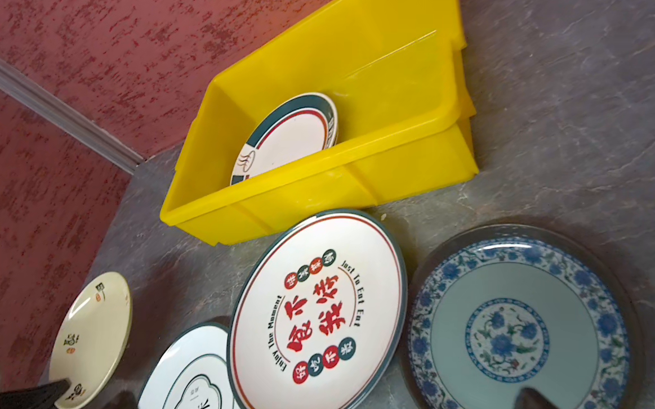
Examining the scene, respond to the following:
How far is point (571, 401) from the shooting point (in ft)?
0.762

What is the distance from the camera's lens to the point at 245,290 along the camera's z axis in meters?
0.419

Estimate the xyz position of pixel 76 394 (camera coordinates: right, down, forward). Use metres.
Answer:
(-0.298, 0.211, 0.446)

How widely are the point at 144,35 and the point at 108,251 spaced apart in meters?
0.395

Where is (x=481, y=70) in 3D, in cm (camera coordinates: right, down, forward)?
(16.3, -13.5, 40.5)

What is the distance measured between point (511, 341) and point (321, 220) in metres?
0.209

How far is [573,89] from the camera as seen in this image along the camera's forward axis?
0.334 m

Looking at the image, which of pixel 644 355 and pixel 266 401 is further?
pixel 266 401

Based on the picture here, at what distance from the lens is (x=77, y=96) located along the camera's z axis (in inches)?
30.67

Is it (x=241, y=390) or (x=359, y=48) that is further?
(x=359, y=48)

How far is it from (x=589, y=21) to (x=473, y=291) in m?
0.267

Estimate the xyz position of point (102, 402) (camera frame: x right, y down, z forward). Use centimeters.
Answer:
(-30.8, 25.3, 51.5)

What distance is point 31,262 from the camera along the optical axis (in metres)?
0.725

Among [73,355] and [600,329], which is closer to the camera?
[600,329]

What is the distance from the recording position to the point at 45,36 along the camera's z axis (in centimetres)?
65.8

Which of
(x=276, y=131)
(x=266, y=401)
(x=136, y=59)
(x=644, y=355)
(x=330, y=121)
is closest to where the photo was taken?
(x=644, y=355)

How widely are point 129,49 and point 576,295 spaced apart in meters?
0.726

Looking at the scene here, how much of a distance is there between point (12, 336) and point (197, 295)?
448 millimetres

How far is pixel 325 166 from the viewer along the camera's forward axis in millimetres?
333

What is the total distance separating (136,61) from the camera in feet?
2.233

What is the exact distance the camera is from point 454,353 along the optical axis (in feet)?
0.933

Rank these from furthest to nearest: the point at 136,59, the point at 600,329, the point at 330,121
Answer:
1. the point at 136,59
2. the point at 330,121
3. the point at 600,329

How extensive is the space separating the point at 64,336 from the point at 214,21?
0.477m
